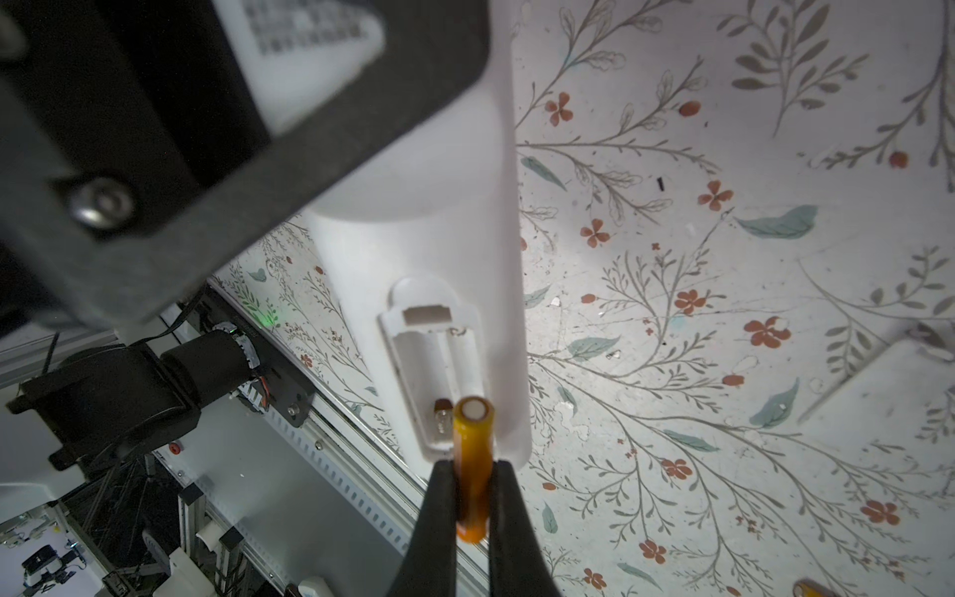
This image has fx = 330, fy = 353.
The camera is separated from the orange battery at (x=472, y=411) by 3.3 inches.
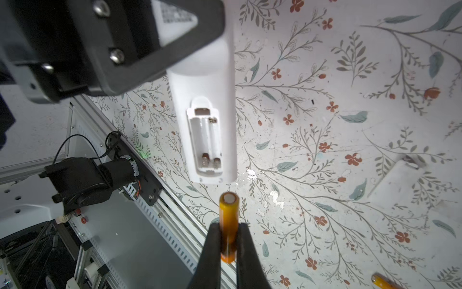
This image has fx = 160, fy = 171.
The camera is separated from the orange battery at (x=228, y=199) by 3.2 inches.
